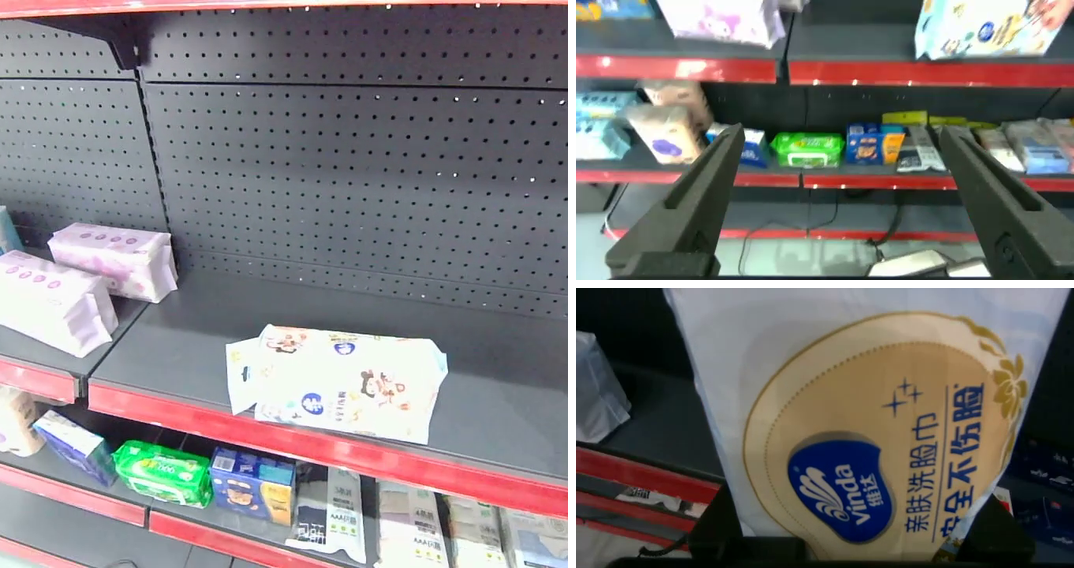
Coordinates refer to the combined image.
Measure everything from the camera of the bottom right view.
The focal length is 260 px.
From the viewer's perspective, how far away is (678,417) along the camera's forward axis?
0.34m

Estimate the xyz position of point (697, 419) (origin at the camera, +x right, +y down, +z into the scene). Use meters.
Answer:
(-0.175, -0.010, 0.351)

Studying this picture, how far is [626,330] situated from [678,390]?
0.10m

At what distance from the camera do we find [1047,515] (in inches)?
13.47

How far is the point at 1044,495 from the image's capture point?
359mm

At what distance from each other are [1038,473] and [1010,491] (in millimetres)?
65

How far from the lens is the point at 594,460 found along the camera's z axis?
30.7 cm

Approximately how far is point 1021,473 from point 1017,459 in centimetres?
2.3

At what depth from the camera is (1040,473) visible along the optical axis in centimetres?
37.8

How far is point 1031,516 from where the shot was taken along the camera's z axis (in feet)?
1.12

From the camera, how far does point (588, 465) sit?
0.31 metres

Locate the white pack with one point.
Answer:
(865, 405)

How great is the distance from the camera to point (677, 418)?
34.4 cm

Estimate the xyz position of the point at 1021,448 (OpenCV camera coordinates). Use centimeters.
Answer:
(31.5, 3.3, 40.2)

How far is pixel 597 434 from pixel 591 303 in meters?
0.18
